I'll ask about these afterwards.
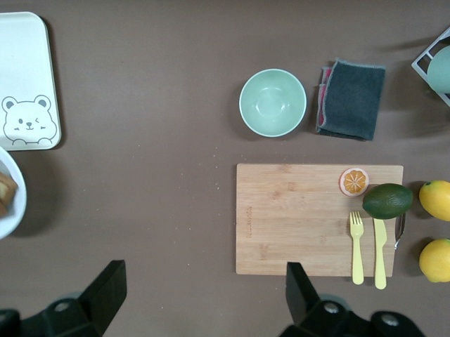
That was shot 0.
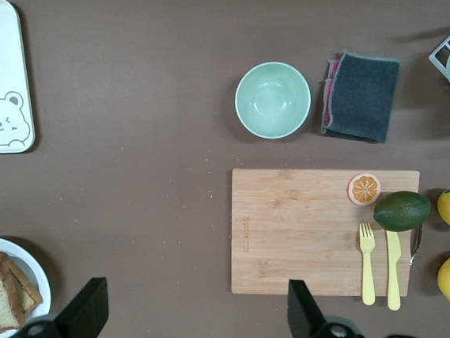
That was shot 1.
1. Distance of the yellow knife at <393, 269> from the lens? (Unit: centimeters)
approximately 55.8 cm
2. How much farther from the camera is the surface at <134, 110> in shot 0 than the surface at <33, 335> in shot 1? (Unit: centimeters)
45.7 cm
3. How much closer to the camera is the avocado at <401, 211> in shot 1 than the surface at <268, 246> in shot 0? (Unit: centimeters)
8.1 cm
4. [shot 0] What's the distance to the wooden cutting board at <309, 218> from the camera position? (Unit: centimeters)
approximately 55.7 cm
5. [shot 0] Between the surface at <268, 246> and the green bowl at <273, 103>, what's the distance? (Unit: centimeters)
approximately 29.2 cm
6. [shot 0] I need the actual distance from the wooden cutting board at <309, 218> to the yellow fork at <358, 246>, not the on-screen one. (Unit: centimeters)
approximately 11.6 cm
